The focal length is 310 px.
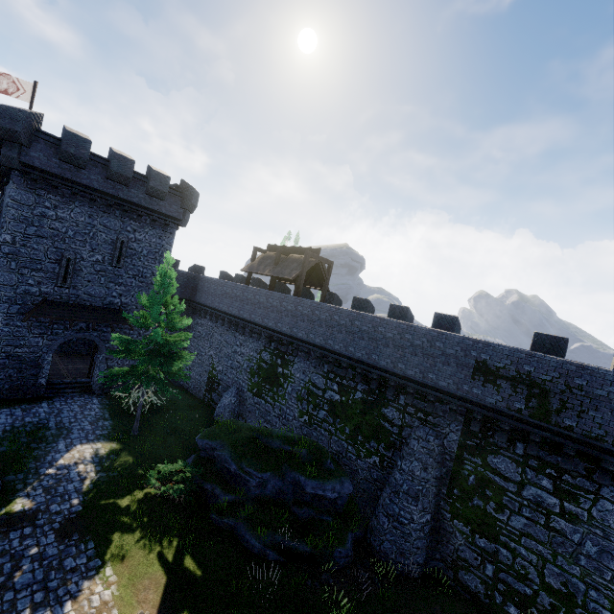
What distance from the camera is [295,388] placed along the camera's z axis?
20078 mm

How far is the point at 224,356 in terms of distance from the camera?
25.7 meters

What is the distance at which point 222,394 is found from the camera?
82.6ft

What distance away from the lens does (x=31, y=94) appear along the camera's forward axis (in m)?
21.7

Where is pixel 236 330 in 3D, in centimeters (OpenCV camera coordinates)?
(-573, 191, 2495)

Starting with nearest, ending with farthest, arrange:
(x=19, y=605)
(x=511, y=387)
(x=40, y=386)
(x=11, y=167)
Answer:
(x=19, y=605)
(x=511, y=387)
(x=11, y=167)
(x=40, y=386)

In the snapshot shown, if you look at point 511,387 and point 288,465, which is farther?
point 288,465

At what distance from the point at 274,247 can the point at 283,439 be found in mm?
15756

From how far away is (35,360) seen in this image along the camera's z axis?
20.1 meters

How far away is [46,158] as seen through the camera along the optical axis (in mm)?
18391

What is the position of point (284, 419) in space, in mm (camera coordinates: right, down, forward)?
(-1495, 7476, 20359)

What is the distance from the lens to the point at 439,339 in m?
14.1

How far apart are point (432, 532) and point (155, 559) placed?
11.2m

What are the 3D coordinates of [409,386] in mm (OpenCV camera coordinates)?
(4940, 3827, 14844)

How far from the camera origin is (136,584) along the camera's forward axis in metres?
9.97

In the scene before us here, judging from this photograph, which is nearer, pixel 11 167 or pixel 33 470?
pixel 33 470

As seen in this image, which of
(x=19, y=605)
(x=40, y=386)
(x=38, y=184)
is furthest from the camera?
(x=40, y=386)

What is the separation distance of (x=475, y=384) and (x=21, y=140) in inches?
1050

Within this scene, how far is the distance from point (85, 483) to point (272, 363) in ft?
38.3

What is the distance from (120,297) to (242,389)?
11.5 meters

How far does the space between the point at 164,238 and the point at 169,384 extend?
515 inches

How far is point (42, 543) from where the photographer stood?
10.4 m

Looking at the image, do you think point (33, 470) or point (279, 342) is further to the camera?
point (279, 342)
